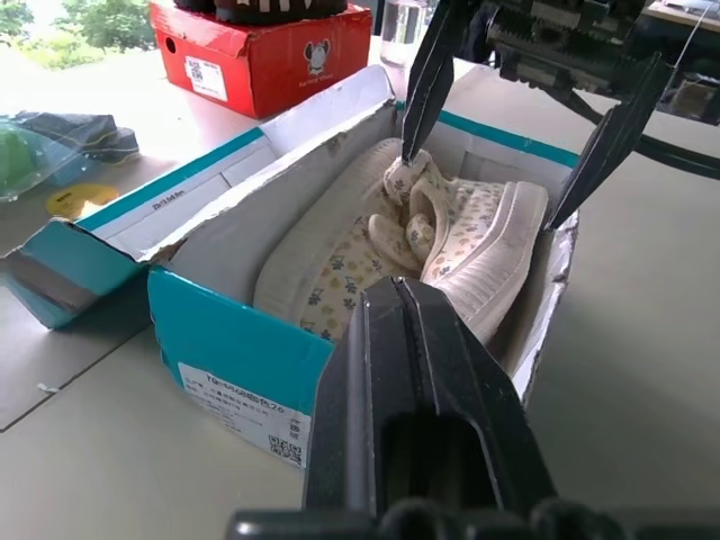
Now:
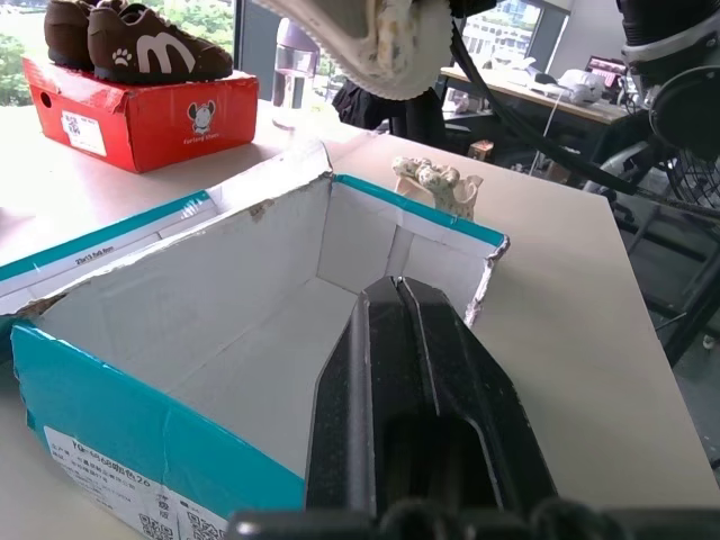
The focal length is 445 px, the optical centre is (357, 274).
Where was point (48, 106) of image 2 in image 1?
[173, 51]
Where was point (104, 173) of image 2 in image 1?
[225, 119]
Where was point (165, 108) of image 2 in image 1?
[283, 49]
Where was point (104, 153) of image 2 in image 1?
[225, 98]
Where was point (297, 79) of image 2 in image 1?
[411, 9]
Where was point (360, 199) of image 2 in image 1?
[506, 152]
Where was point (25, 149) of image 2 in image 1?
[153, 95]
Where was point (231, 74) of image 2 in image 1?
[346, 9]
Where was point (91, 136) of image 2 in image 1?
[213, 81]
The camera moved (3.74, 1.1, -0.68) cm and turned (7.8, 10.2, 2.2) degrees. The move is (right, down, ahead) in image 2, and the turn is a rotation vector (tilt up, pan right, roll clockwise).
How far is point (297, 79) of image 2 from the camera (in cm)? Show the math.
In image 1: (411, 9)
Lens distortion: small
Without the rotation = (411, 9) rotated by (-7.8, -10.2, -2.2) degrees = (322, 86)
Parallax in x = 322 − 297 = 25 px
Pixels from centre = 322 − 357 = -35 px
Depth = (focal length × move right − pixels from centre × move ahead) / parallax = (445 × 3.74 − (-35) × (-0.68)) / 25 = (1664.3 − 23.8) / 25 = 1640.5 / 25 = 65.6 cm
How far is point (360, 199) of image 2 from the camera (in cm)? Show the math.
In image 1: (506, 152)
Lens distortion: small
Without the rotation = (506, 152) rotated by (-7.8, -10.2, -2.2) degrees = (416, 215)
Parallax in x = 416 − 360 = 56 px
Pixels from centre = 416 − 357 = 59 px
Depth = (focal length × move right − pixels from centre × move ahead) / parallax = (445 × 3.74 − 59 × (-0.68)) / 56 = (1664.3 − (-40.12)) / 56 = 1704.42 / 56 = 30.4 cm
